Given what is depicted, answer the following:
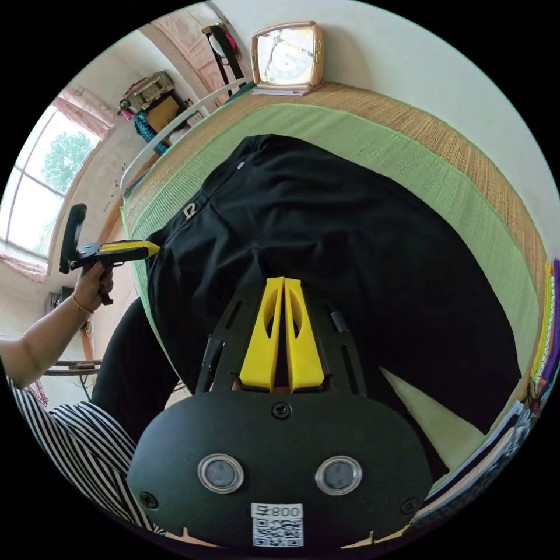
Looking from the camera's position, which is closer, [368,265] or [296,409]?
[296,409]

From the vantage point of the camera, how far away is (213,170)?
28.1 cm

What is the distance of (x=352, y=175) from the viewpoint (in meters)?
0.21

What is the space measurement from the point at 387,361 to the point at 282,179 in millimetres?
296

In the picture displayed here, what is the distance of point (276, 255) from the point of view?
20.0 centimetres

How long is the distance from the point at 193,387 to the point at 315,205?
0.33 meters

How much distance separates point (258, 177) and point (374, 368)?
0.33m

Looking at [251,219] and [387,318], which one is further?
[251,219]

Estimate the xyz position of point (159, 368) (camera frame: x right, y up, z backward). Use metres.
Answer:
(-0.262, -0.182, -0.262)

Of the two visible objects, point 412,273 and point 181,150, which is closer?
point 412,273

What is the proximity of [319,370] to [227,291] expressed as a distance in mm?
175

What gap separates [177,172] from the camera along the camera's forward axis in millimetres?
353

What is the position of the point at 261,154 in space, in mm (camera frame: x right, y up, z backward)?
(-41, 247, -255)

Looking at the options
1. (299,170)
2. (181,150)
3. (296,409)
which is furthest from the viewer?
(181,150)

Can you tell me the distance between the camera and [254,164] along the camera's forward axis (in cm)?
25.6

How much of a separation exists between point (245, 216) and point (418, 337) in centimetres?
29.3

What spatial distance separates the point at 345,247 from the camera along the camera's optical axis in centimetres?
19.2

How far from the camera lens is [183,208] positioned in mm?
294

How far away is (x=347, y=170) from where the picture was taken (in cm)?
21.2

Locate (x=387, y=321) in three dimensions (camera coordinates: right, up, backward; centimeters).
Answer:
(12.2, -4.4, -16.5)

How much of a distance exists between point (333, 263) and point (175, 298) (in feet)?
0.80

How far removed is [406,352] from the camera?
151 millimetres

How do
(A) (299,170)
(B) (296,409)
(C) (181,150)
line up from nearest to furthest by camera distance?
(B) (296,409) → (A) (299,170) → (C) (181,150)
